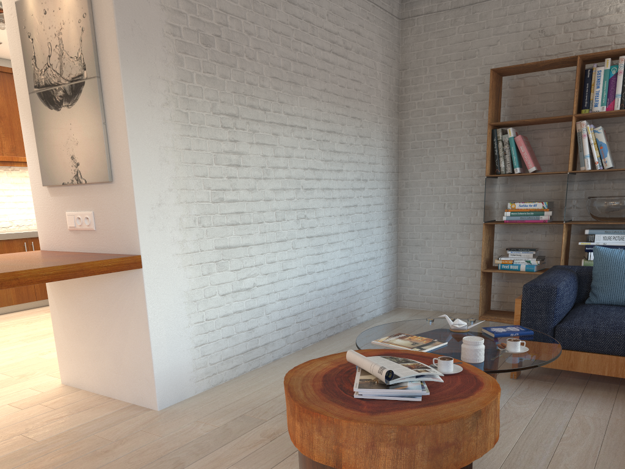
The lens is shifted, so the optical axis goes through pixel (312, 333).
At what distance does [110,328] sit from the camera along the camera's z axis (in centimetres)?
323

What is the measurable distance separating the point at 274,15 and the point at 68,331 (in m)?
2.53

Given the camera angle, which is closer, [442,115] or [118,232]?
[118,232]

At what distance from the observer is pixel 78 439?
9.19ft

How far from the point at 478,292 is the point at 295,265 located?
6.99ft

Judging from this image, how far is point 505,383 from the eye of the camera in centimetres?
342

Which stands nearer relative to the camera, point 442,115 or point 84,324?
point 84,324

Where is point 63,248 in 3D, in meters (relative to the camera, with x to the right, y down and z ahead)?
(-1.55, -0.53, 3.31)

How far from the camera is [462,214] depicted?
5.21 m

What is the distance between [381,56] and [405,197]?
133 centimetres

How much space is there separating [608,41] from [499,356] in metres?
3.29

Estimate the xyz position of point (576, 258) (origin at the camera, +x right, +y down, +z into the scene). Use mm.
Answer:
(2351, -669, 4739)

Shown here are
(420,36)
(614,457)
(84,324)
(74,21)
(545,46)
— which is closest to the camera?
(614,457)

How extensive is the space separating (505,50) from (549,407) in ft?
11.0

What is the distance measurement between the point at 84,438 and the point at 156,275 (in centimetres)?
96

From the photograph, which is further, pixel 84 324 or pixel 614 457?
pixel 84 324

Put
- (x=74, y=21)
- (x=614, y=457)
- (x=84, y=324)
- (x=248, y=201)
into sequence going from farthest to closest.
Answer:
(x=248, y=201)
(x=84, y=324)
(x=74, y=21)
(x=614, y=457)

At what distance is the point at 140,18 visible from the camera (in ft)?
9.03

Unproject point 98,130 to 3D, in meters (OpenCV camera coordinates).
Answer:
(-1.15, -1.09, 2.85)

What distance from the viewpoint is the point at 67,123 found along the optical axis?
117 inches

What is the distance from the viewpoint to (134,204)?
286 centimetres

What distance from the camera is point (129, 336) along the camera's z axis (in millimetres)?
3140

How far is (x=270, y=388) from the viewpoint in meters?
3.46
